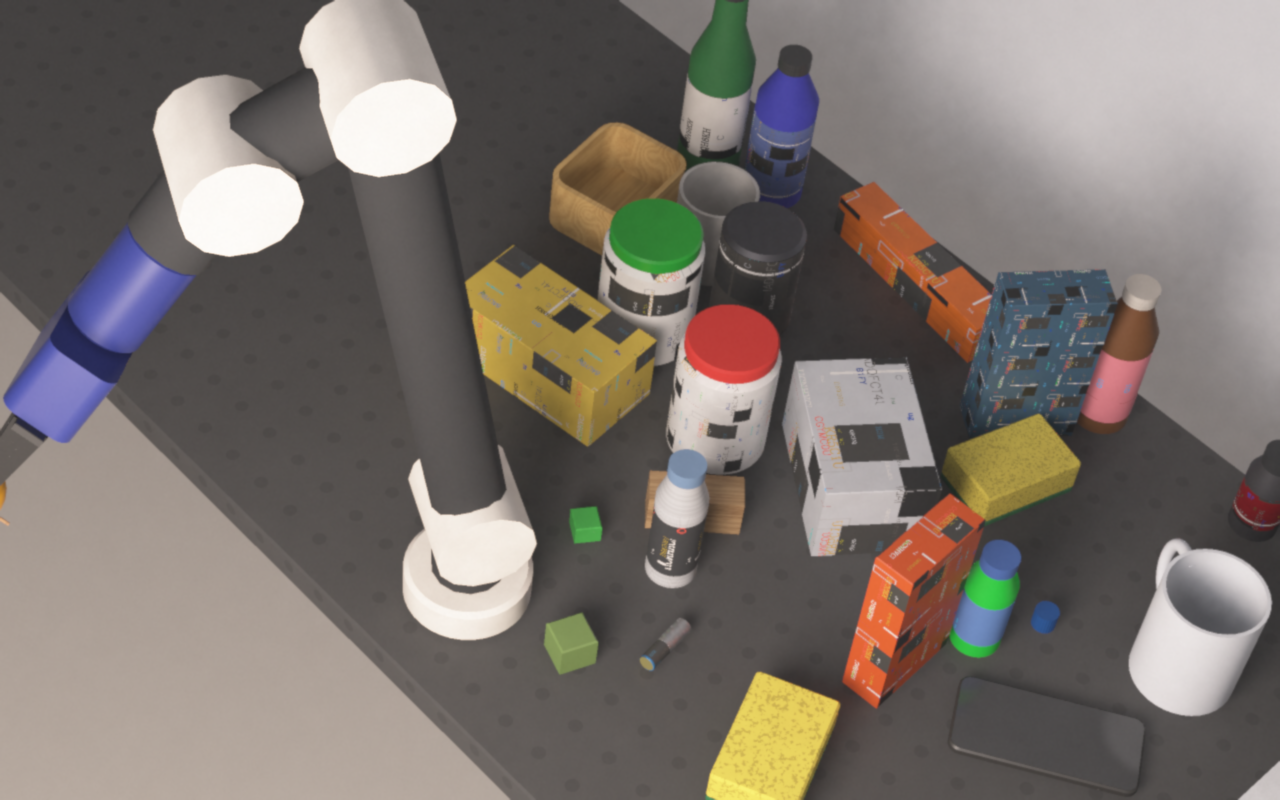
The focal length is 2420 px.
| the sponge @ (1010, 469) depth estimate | 203 centimeters |
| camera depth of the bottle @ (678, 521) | 190 centimeters |
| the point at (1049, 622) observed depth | 196 centimeters |
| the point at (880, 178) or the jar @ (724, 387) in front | the jar @ (724, 387) |
